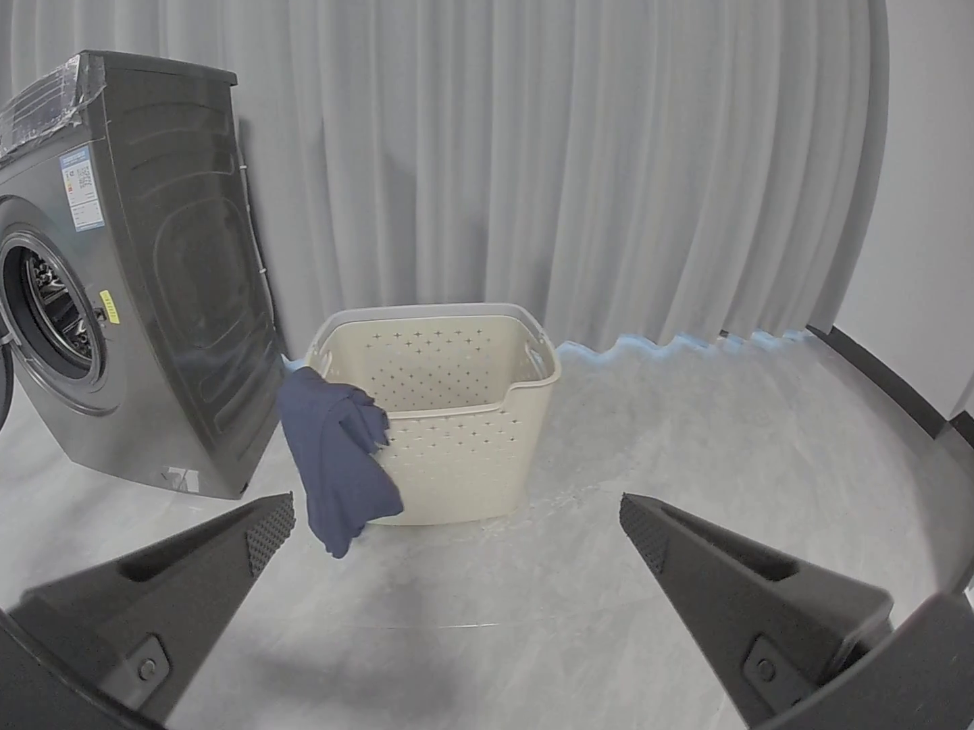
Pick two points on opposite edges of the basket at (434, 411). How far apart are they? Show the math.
Actual size ≈ 41.4 cm
Edge pixels: (430, 306), (440, 523)
Apparent size = sqrt((440 - 430)^2 + (523 - 306)^2) = 217 px
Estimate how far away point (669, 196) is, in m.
0.883
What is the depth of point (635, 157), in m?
0.818
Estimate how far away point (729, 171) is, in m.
0.845
